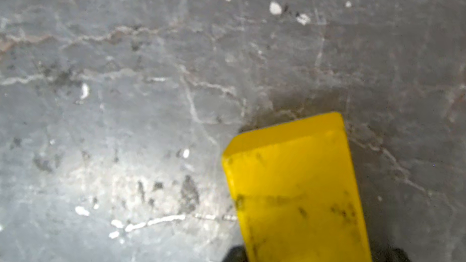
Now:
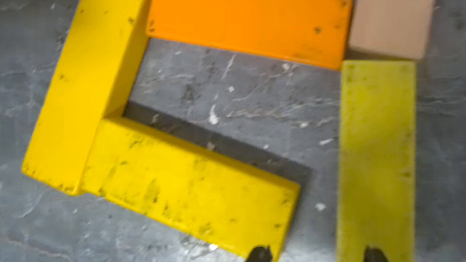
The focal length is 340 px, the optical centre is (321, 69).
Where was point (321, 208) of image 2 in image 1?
out of view
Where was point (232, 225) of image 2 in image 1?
out of view
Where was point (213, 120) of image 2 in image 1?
out of view
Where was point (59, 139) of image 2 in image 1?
out of view
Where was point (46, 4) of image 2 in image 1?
out of view
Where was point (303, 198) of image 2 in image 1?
out of view
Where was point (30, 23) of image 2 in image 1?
out of view
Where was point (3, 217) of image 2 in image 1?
out of view
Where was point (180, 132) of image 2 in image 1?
out of view
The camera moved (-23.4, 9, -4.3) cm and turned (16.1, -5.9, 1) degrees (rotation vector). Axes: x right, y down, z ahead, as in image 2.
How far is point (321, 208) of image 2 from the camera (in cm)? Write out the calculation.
In image 1: out of view, so can't triangulate
Estimated depth ≈ 14.6 cm
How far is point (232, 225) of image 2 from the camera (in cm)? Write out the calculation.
In image 1: out of view, so can't triangulate
Estimated depth ≈ 13.7 cm
